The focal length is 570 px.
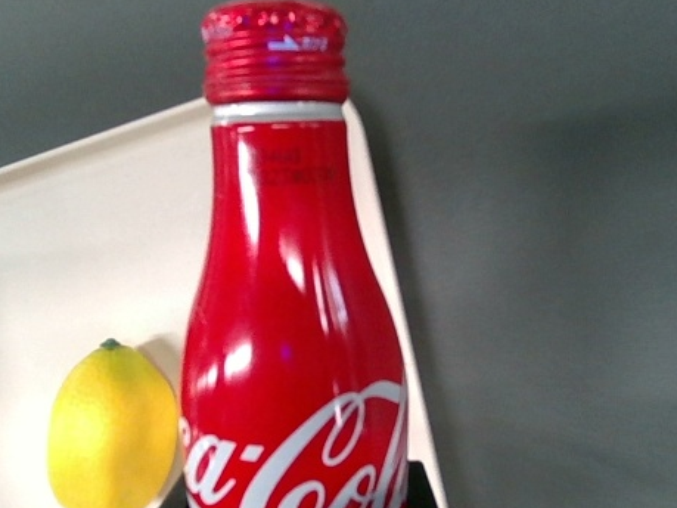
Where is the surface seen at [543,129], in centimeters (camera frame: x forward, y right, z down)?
(22.9, 8.1, -4.9)

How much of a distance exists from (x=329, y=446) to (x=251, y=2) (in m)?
0.084

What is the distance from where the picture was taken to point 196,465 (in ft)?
0.375

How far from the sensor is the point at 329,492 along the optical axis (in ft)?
0.358

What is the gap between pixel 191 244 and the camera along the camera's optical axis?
0.268 m

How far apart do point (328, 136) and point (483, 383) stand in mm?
161

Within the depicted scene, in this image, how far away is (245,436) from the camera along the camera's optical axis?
0.107 meters

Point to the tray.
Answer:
(19, 278)

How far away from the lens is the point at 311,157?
10.9 cm

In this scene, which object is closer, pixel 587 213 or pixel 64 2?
pixel 587 213

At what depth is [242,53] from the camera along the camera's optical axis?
106 millimetres

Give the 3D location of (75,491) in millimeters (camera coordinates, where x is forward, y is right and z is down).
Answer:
(228, -110, 99)

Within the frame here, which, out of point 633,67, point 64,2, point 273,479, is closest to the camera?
point 273,479

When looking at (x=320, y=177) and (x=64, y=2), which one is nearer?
(x=320, y=177)

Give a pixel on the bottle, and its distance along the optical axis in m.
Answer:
[289, 380], 0.106 m

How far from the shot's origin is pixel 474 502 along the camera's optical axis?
0.240 m

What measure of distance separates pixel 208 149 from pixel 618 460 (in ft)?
0.725

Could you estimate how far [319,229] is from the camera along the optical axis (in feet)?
0.359

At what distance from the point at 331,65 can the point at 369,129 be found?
13.8 centimetres
